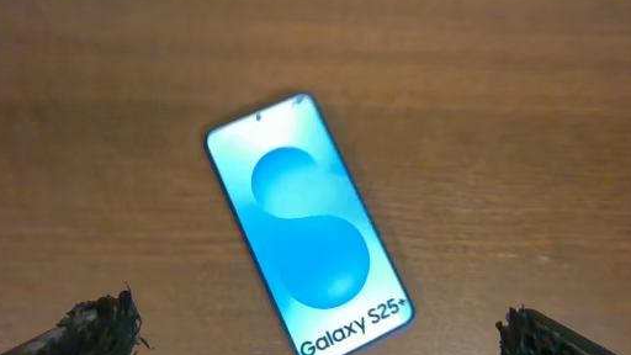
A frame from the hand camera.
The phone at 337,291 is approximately 7.6 centimetres in width.
